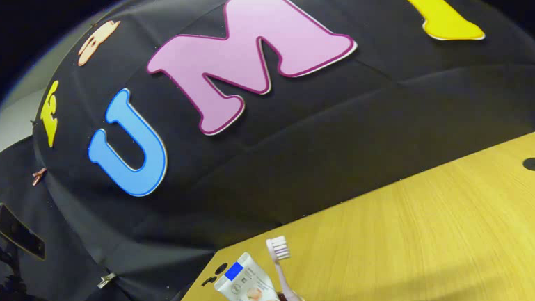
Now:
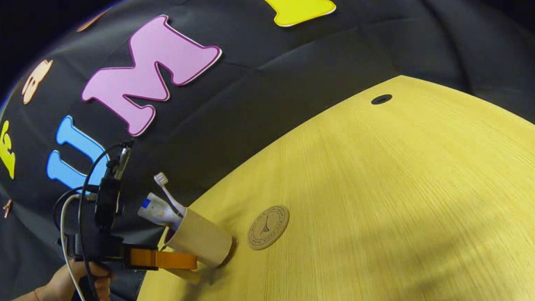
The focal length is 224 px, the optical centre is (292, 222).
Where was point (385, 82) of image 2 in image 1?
[524, 140]
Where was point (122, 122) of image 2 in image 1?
[194, 112]
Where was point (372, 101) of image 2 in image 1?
[523, 163]
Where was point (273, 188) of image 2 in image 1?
[413, 264]
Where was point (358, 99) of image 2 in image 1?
[503, 156]
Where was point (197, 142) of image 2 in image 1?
[292, 162]
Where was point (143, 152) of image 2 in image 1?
[214, 159]
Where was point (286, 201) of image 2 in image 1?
[444, 298]
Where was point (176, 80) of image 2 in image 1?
[285, 68]
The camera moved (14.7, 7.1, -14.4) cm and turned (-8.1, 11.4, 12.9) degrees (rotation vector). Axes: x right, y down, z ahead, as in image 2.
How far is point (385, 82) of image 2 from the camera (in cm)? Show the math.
Same point in image 1: (524, 140)
Lens distortion: too large to triangulate
Estimated depth ~ 45.4 cm
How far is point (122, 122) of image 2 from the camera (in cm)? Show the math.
Same point in image 1: (194, 112)
Lens distortion: too large to triangulate
Estimated depth ~ 43.6 cm
